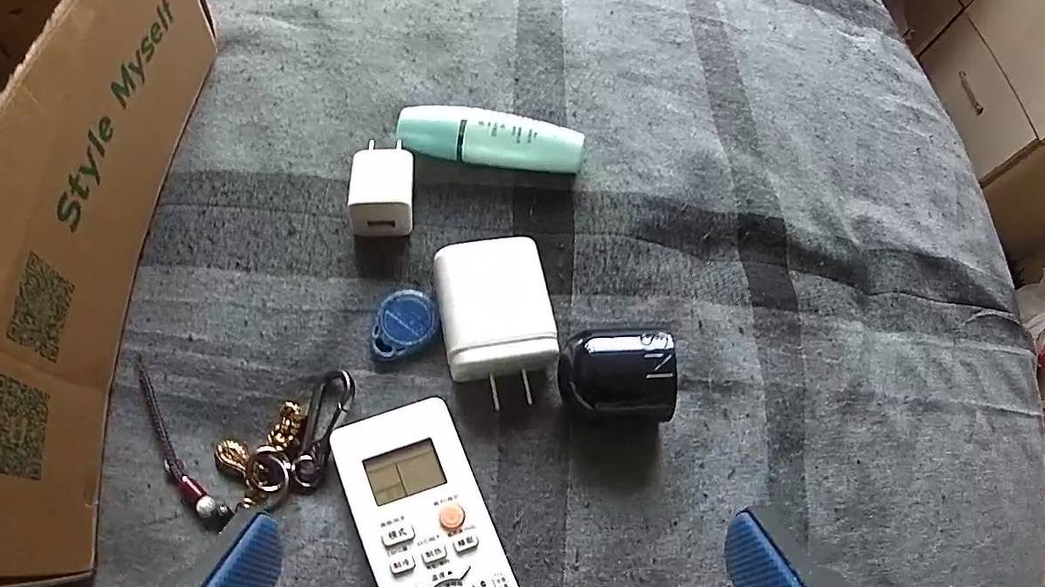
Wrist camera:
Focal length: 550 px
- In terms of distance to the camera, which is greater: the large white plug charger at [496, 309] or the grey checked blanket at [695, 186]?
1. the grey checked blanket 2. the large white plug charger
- 1. the grey checked blanket
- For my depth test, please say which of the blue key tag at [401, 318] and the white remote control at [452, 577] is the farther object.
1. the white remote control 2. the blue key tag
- 2. the blue key tag
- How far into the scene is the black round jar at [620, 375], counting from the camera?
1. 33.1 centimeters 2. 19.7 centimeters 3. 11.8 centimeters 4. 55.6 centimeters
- 2. 19.7 centimeters
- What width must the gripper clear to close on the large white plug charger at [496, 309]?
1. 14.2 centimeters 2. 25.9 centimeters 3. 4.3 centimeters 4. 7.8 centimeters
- 3. 4.3 centimeters
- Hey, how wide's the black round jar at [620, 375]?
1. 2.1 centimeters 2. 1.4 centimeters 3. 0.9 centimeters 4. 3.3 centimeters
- 4. 3.3 centimeters
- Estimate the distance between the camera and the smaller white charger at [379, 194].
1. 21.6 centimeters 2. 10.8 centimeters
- 1. 21.6 centimeters
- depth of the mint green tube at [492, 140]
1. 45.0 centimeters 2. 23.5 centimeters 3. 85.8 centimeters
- 2. 23.5 centimeters
